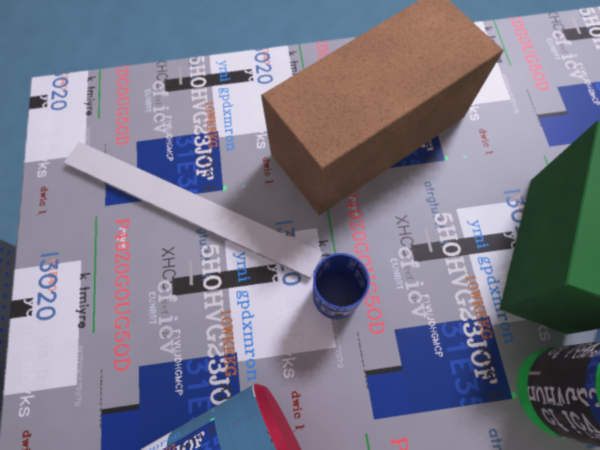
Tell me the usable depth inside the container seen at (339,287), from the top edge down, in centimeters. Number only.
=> 4.2
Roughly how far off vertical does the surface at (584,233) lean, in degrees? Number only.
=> 90
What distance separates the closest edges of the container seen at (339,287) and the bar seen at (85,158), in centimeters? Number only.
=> 0.5
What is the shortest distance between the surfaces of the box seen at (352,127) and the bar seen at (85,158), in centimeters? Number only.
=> 2.6
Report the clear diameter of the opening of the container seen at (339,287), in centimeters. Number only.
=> 3.1
